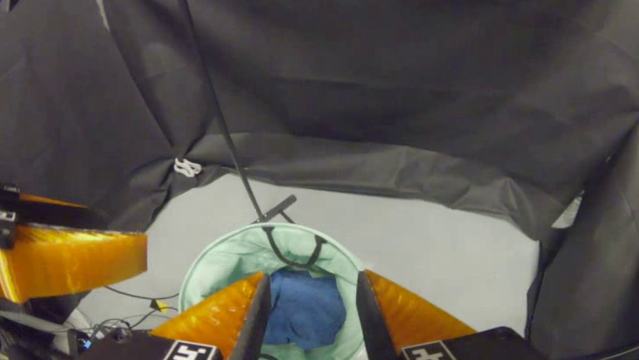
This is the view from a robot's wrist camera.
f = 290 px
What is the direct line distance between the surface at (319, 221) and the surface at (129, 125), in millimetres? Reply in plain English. About 857 mm.
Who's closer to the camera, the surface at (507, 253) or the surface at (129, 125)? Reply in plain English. Looks like the surface at (129, 125).
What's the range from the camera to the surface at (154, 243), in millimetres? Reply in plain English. Roughly 934 mm.
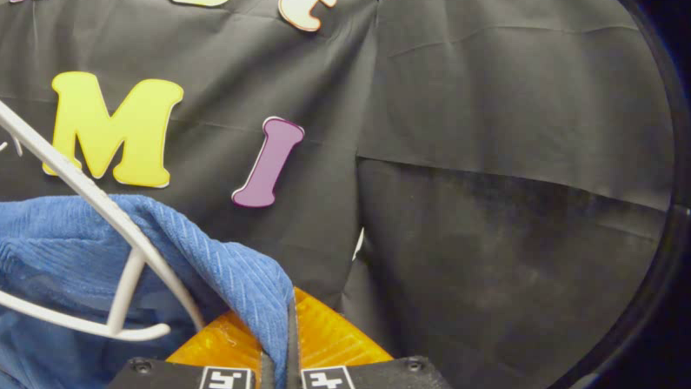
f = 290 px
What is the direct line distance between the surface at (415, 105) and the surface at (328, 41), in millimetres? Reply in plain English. About 310 mm.
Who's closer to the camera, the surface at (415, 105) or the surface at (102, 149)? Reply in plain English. Looks like the surface at (102, 149).
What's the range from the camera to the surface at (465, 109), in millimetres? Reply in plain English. Roughly 524 mm.
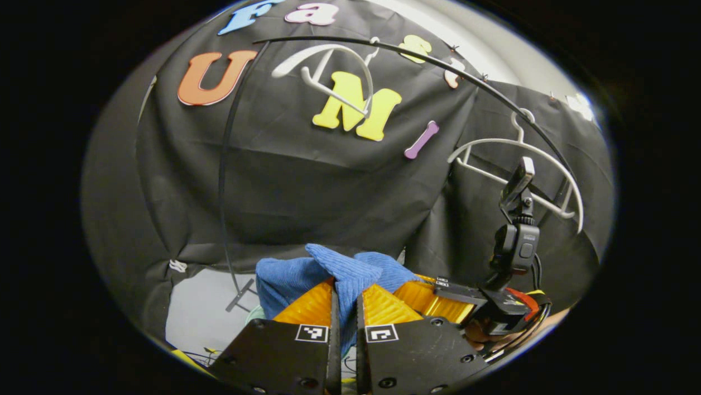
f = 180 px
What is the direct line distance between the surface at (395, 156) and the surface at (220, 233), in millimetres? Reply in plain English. About 930 mm.
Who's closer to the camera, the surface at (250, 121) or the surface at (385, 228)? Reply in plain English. Looks like the surface at (250, 121).
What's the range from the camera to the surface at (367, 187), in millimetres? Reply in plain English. Roughly 816 mm.
